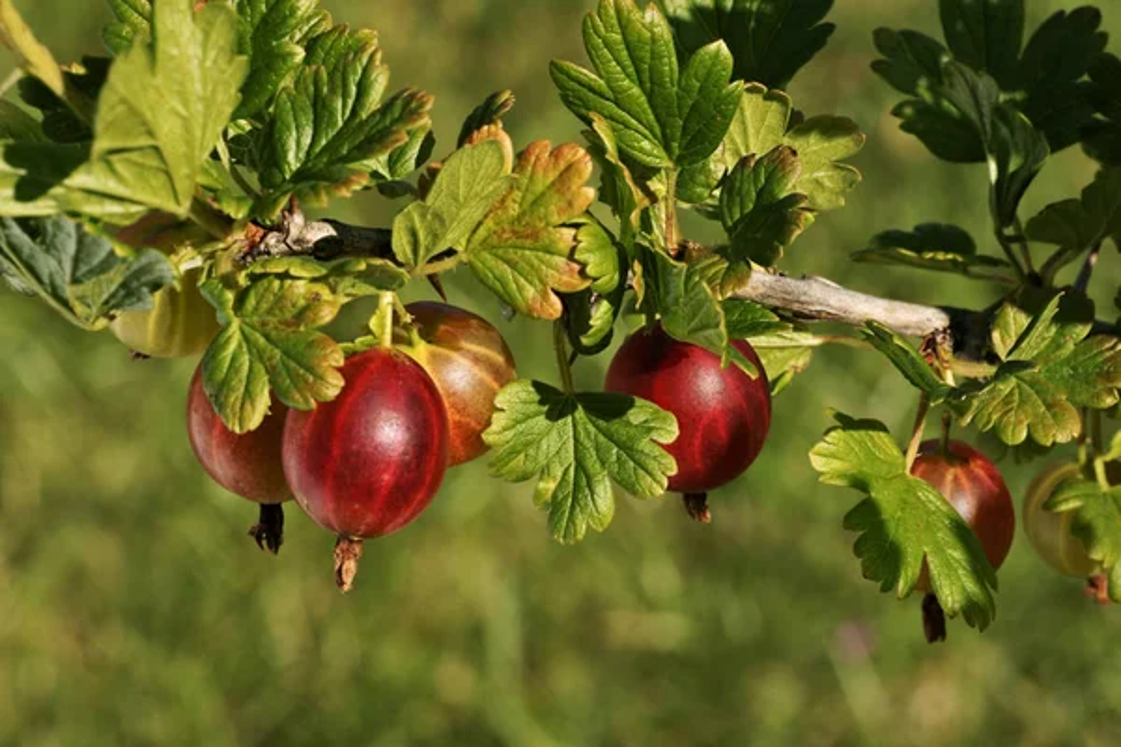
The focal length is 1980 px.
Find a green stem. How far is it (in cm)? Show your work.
Pixel: (669, 211)
Edges: (669, 254), (671, 169)
Size in pixels = sqrt((671 - 669)**2 + (254 - 169)**2) = 85 px
Actual size ~ 1.0 cm
Depth = focal length * actual size / size in pixels = 1980 * 1.0 / 85 = 23.3 cm
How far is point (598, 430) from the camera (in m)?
0.235
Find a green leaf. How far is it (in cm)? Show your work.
Pixel: (905, 521)
Edges: (830, 430), (987, 626)
Size in pixels = sqrt((987 - 830)**2 + (626 - 430)**2) = 251 px
Actual size ~ 3.0 cm
Depth = focal length * actual size / size in pixels = 1980 * 3.0 / 251 = 23.7 cm
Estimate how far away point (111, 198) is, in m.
0.197
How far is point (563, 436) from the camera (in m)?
0.236
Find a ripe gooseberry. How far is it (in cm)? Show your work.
Pixel: (368, 452)
Edges: (335, 579), (404, 355)
Size in pixels = sqrt((404 - 335)**2 + (579 - 355)**2) = 234 px
Actual size ~ 2.6 cm
Depth = focal length * actual size / size in pixels = 1980 * 2.6 / 234 = 22.0 cm
